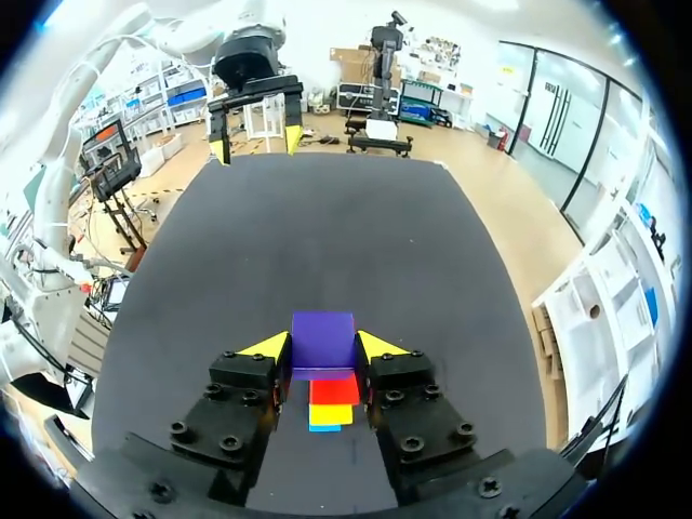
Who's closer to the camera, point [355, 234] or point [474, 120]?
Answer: point [355, 234]
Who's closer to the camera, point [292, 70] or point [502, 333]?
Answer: point [502, 333]
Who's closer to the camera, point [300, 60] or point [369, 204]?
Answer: point [369, 204]
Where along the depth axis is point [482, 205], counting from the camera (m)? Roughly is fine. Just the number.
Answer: 1.8
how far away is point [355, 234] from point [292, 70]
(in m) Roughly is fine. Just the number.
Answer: 4.0
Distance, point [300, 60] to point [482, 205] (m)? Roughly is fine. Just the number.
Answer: 3.5
